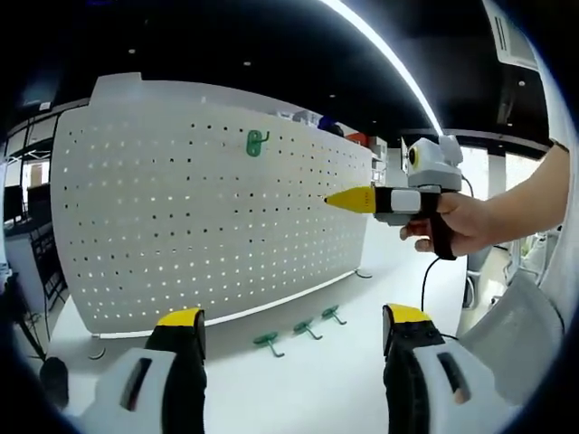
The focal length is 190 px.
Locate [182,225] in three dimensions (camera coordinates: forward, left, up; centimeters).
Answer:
(24.4, 15.8, -0.7)

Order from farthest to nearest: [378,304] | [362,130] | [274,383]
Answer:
[362,130] → [378,304] → [274,383]

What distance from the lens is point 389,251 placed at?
74.7 cm

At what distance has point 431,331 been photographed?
6.3 cm

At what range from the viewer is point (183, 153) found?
0.738 feet

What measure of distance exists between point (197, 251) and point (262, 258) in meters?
0.121

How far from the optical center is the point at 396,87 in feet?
7.731

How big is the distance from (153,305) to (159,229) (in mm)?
129

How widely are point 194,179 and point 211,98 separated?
9.250 ft

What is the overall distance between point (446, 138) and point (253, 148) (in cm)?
28.2

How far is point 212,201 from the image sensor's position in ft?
0.876

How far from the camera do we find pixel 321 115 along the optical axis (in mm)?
3483

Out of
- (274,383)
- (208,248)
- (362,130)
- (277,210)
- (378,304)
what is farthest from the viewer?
(362,130)

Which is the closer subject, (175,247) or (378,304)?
(175,247)

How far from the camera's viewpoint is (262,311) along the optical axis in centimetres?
35.9

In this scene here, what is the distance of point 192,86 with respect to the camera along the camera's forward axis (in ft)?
6.479

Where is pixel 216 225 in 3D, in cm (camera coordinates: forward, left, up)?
(27.9, 11.6, -0.7)

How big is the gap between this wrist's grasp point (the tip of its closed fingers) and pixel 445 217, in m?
0.196

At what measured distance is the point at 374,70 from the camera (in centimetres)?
207.4

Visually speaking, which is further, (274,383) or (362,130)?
(362,130)

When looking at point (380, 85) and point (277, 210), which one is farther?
point (380, 85)

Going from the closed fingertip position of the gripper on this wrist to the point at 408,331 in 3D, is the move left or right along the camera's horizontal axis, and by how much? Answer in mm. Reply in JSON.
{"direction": "right", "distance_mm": 60}

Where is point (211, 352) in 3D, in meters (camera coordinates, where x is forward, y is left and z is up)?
(0.230, 0.127, -0.207)

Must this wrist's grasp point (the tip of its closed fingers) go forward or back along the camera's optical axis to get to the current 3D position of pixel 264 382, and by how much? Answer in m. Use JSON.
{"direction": "forward", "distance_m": 0.066}

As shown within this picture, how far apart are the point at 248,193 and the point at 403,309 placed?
26.9 centimetres

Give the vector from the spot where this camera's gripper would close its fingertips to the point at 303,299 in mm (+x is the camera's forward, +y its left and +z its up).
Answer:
(288, -29, -130)

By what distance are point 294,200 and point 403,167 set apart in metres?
1.960
